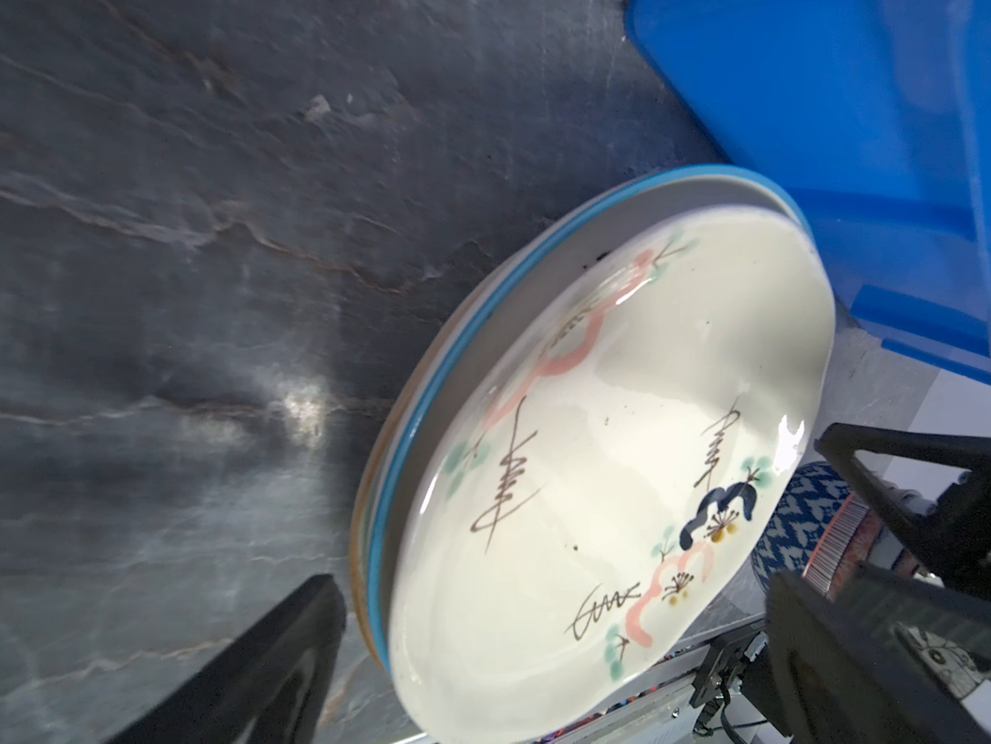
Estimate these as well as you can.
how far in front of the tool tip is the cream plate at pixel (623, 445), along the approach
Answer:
Roughly 6.5 cm
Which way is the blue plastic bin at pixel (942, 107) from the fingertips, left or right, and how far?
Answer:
9.4 cm right
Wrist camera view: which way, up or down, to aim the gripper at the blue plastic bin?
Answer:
Up
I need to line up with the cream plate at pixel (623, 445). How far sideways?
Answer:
3.0 cm right
